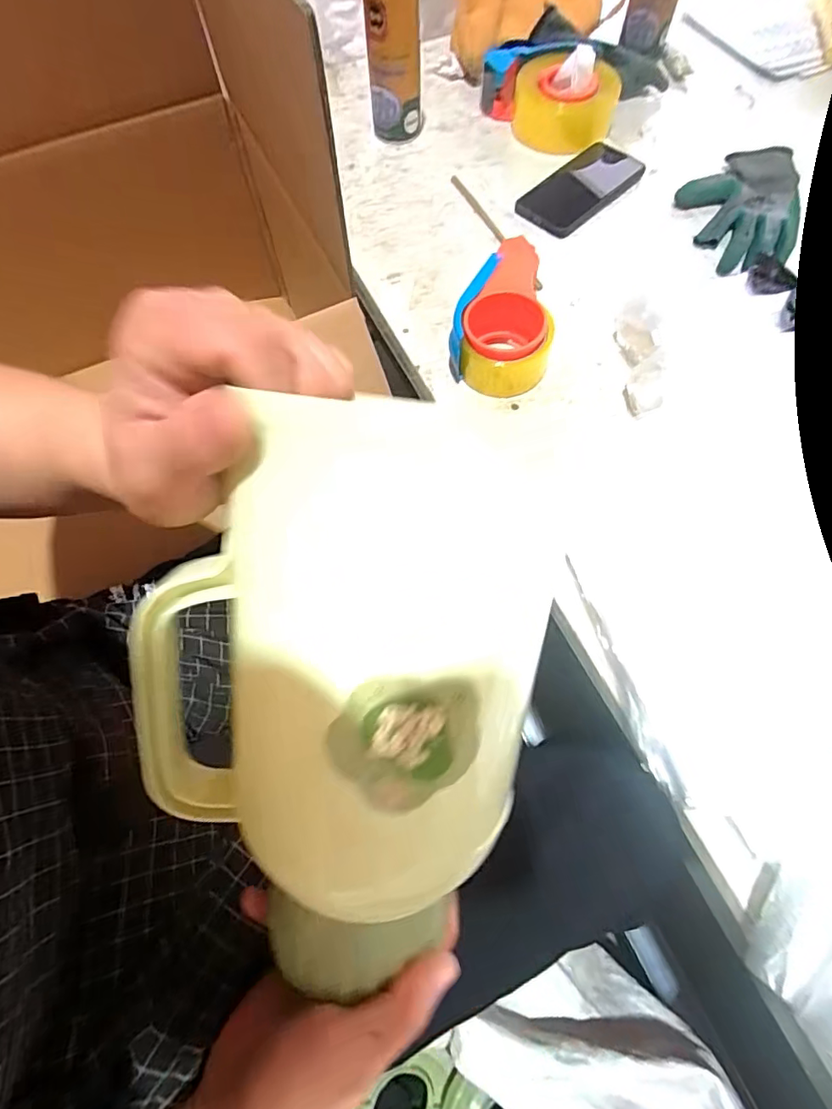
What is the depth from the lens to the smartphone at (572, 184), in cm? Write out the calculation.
Opposite edges: (533, 225), (626, 153)
True size across the line of sight ~ 14.6 cm
Size in the image = sqrt((626 - 533)**2 + (225 - 153)**2) = 118 px
Focal length ~ 520 px
Distance = focal length * true size / size in the image = 520 * 14.6 / 118 = 64.3 cm
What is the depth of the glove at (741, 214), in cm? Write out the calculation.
Opposite edges: (741, 151), (741, 271)
True size across the line of sight ~ 14.5 cm
Size in the image = 271 - 151 = 120 px
Distance = focal length * true size / size in the image = 520 * 14.5 / 120 = 62.8 cm
